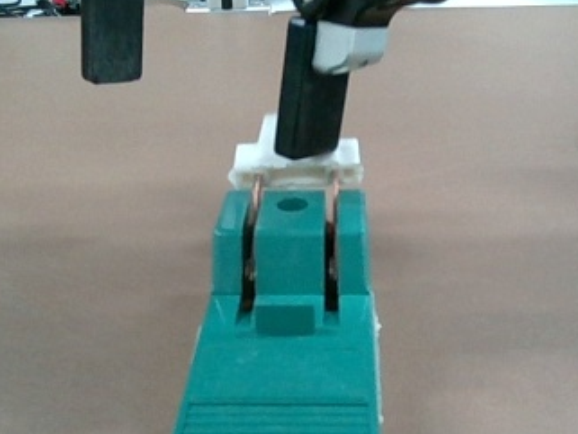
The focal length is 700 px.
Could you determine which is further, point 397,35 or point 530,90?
point 397,35

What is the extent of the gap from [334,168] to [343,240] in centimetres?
3.6

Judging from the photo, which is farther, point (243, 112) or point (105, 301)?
point (243, 112)

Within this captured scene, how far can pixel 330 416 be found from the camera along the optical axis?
0.458ft

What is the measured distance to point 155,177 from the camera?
0.34 meters

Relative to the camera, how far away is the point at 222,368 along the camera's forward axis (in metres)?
0.16

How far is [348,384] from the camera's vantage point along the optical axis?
149 millimetres

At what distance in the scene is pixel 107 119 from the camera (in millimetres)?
423

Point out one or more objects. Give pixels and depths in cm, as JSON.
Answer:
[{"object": "load switch", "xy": [270, 411], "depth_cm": 14.2}]

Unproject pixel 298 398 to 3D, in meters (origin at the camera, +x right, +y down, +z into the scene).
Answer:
(0.002, 0.039, 0.145)

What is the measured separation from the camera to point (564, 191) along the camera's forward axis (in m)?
0.31

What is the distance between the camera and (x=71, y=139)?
1.286 ft

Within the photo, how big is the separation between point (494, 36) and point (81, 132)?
1.153 ft

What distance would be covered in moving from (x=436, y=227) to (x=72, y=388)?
0.15 meters

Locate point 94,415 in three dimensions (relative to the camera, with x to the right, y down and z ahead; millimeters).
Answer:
(-53, 54, 190)

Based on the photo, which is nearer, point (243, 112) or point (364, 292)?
point (364, 292)

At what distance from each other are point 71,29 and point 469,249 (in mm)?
501

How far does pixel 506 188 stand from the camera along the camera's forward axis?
31.5 centimetres
